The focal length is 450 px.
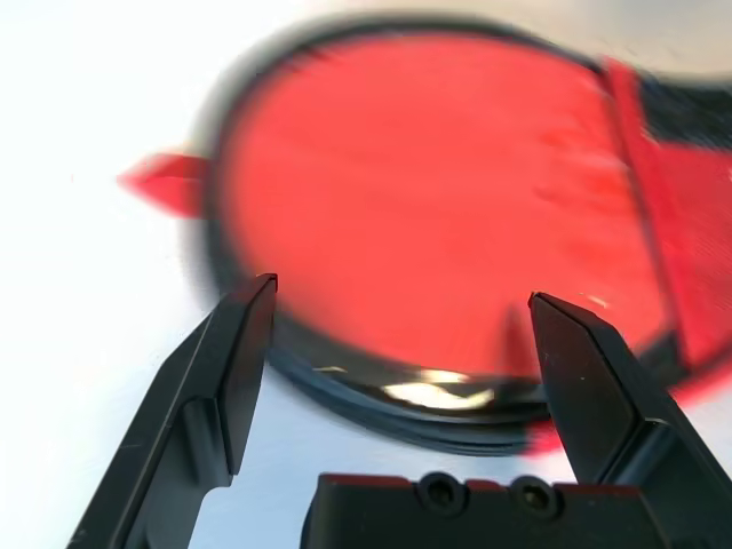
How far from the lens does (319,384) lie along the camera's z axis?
0.494ft

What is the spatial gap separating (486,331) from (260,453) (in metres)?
0.086

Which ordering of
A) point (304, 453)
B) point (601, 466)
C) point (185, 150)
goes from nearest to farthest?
point (601, 466) < point (304, 453) < point (185, 150)

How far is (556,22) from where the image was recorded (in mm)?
266

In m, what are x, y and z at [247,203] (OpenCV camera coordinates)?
(-0.048, -0.030, 0.182)

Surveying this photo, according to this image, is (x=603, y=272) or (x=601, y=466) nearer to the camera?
(x=601, y=466)

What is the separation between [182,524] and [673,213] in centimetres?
19.7

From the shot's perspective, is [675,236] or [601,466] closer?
[601,466]

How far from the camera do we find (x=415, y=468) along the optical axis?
0.143 meters

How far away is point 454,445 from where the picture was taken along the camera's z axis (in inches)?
5.68

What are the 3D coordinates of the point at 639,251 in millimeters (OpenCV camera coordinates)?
(105, -10, 173)

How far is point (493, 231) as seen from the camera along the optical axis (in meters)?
0.177

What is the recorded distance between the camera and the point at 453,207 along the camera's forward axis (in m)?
0.182

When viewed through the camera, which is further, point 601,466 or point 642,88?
point 642,88

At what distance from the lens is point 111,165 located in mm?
198

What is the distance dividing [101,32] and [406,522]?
28.9cm

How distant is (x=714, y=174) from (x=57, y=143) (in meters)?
0.287

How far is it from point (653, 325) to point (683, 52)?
0.187 meters

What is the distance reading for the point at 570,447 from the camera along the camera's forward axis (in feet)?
0.322

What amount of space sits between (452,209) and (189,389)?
0.429ft

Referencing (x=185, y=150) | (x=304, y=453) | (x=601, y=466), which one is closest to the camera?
(x=601, y=466)

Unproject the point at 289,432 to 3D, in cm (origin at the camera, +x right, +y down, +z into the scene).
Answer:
(-2.5, 5.1, 14.7)

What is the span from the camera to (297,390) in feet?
0.502
